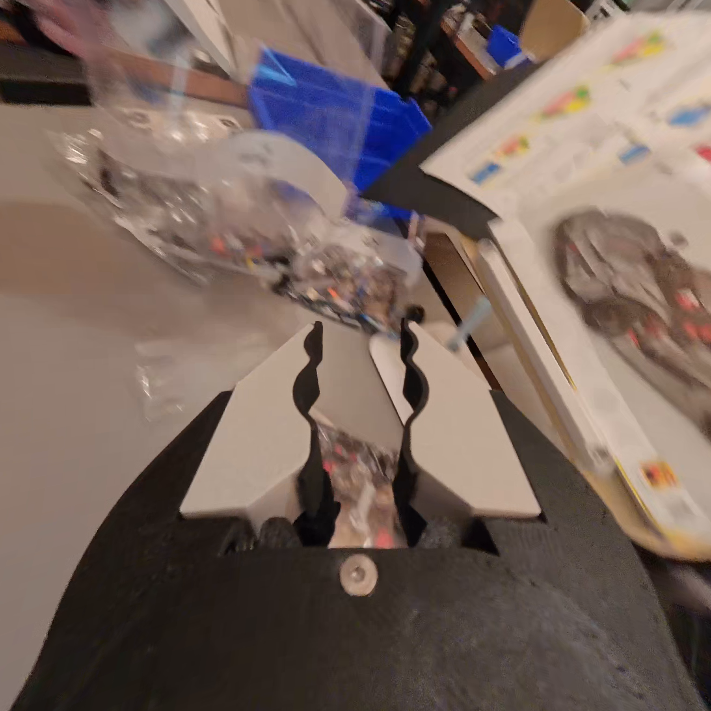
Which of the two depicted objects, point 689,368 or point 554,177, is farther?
point 554,177

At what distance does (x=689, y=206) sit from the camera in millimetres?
232

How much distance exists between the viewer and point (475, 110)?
0.404 meters

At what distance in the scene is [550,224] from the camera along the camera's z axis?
268 millimetres

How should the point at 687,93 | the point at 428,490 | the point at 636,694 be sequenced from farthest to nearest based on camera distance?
1. the point at 687,93
2. the point at 428,490
3. the point at 636,694

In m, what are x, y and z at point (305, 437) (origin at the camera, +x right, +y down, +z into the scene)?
(-0.012, 0.020, 0.077)

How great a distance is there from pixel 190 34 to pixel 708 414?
1.384 feet

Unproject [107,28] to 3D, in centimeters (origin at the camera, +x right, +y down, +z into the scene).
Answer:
(-15.8, -20.8, 20.6)

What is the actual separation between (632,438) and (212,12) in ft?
1.289

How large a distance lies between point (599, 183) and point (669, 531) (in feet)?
0.869

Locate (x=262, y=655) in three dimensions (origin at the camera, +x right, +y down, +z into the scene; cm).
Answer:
(-1.2, 3.9, 4.2)

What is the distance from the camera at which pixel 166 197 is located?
28.4cm

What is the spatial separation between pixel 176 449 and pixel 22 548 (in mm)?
251

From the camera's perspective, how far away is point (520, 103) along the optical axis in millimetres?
363

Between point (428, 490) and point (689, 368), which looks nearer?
point (428, 490)

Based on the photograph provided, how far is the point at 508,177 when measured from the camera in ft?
1.050

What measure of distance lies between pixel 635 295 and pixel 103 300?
45.8 cm

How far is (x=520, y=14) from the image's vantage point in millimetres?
1885

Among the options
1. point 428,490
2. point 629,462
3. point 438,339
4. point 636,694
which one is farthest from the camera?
point 438,339

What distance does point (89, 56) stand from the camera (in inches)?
7.89

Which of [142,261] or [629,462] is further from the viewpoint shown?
[142,261]

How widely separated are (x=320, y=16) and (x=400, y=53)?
370.0 centimetres

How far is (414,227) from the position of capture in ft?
1.444
